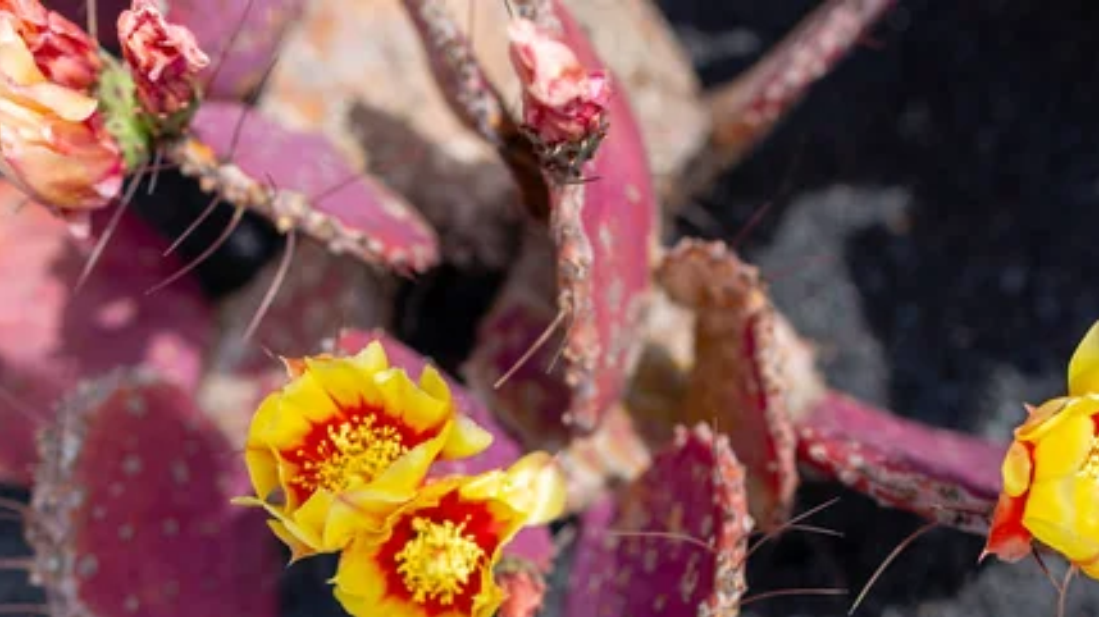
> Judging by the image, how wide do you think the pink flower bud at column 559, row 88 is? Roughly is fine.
approximately 2cm
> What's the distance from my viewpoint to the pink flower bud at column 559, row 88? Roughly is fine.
approximately 36cm
